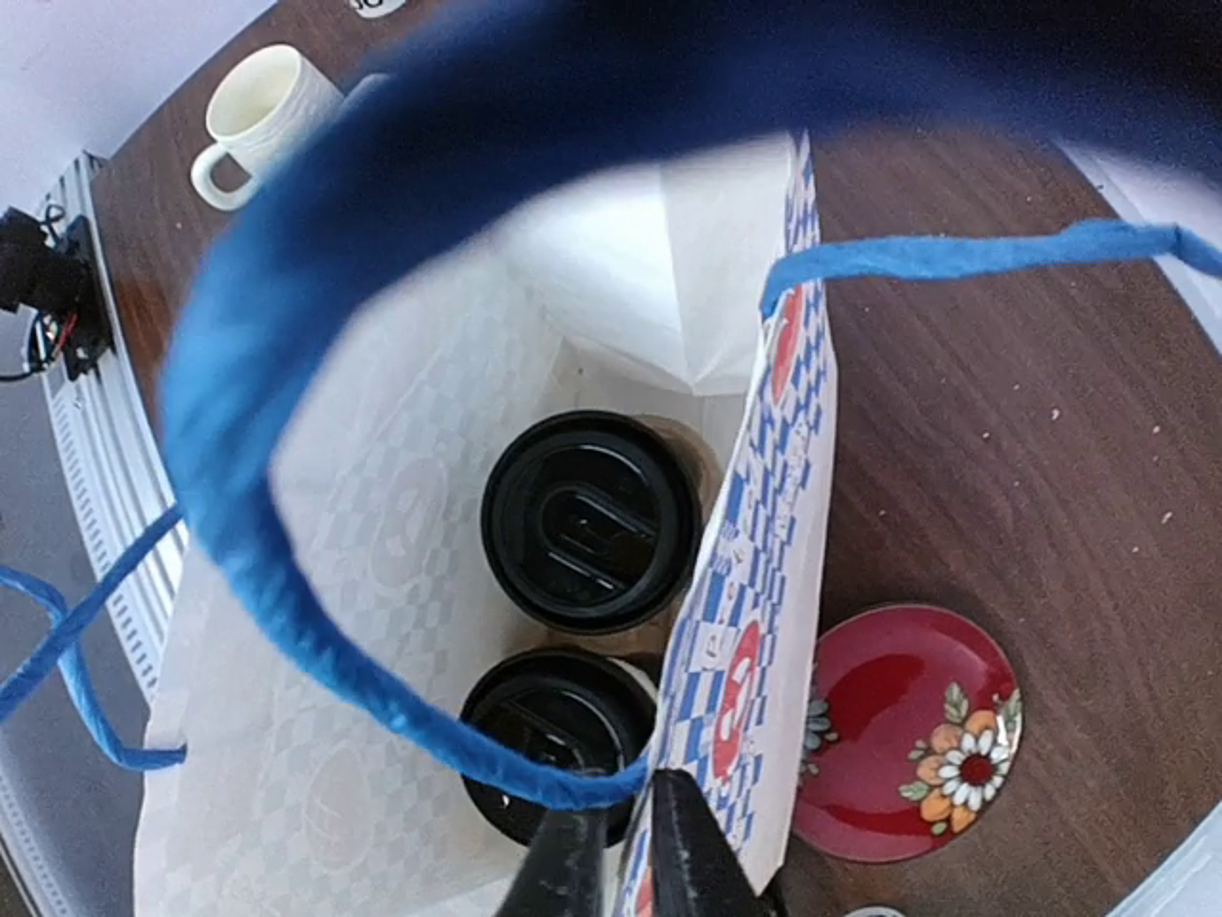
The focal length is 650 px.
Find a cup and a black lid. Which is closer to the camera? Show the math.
Cup: at (273, 96), depth ≈ 40.1 cm
Black lid: at (592, 520), depth ≈ 24.3 cm
Comparison: 24.3 < 40.1
Answer: black lid
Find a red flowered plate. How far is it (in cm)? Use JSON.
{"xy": [913, 717], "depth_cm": 32.7}
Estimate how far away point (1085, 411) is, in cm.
34.2
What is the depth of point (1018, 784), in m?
0.315
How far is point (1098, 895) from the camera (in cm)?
28.8
